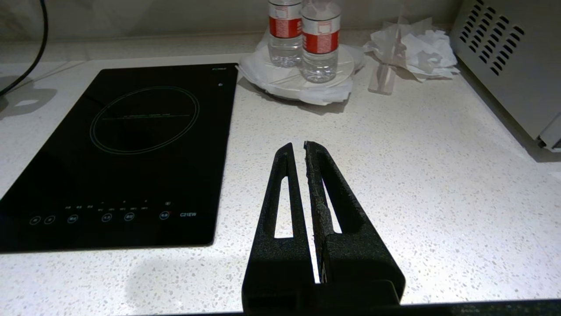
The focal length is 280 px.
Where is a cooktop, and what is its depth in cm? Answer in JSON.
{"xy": [115, 188], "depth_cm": 40.7}
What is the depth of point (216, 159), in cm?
43.9
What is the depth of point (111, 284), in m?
0.320
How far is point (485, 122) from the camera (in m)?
0.487
